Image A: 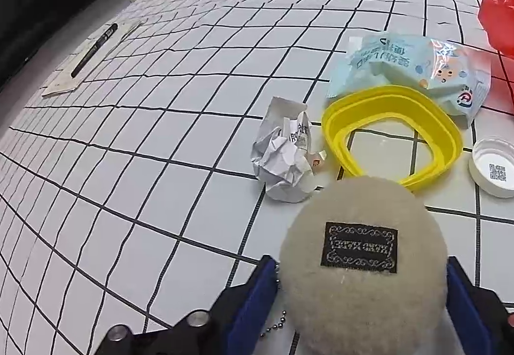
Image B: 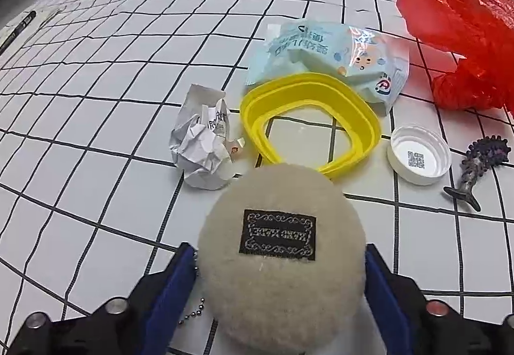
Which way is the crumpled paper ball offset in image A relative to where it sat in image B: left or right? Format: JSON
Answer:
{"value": "right"}
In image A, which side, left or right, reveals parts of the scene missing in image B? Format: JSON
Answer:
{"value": "left"}
